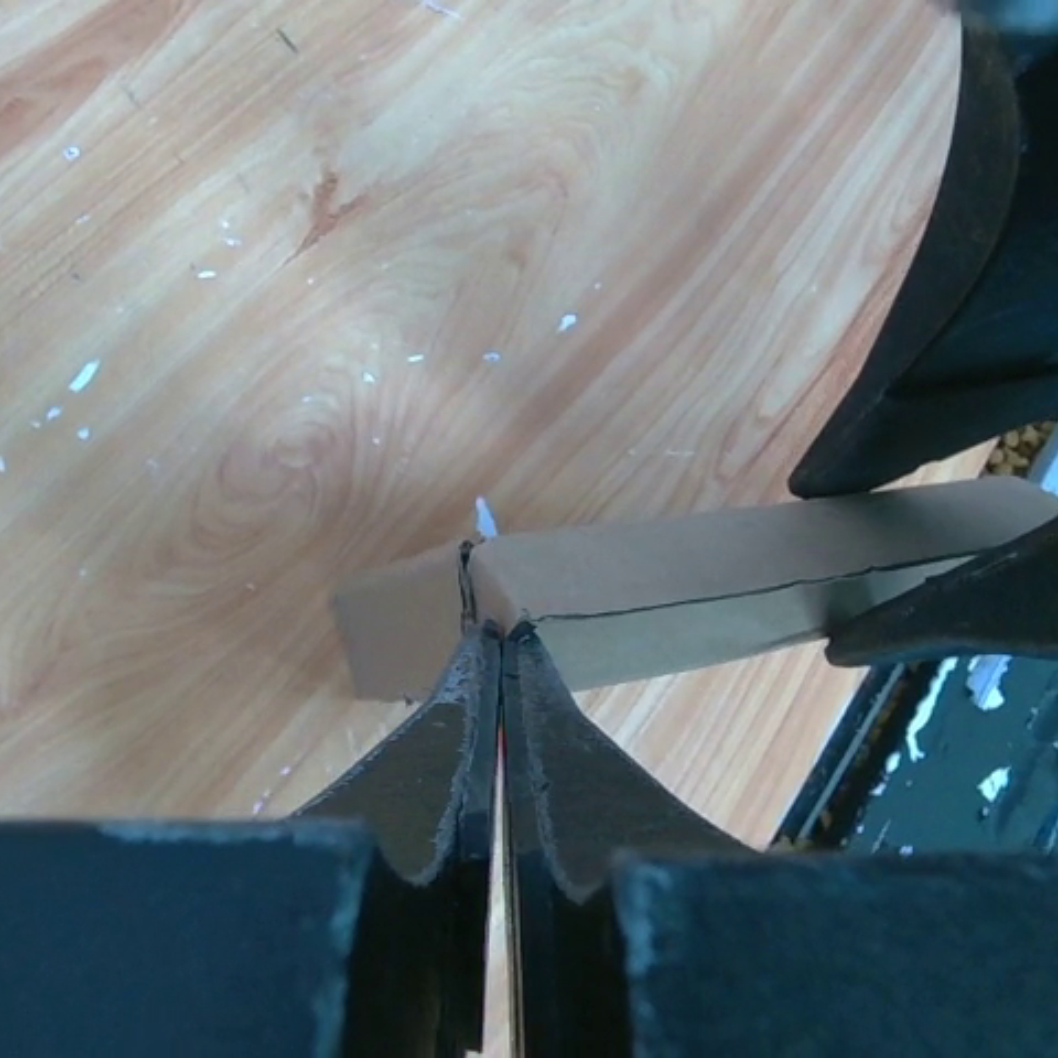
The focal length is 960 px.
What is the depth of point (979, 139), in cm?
11.7
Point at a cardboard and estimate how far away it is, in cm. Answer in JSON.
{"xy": [666, 596], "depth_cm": 15.0}
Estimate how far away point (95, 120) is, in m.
0.224
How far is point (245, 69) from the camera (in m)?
0.241
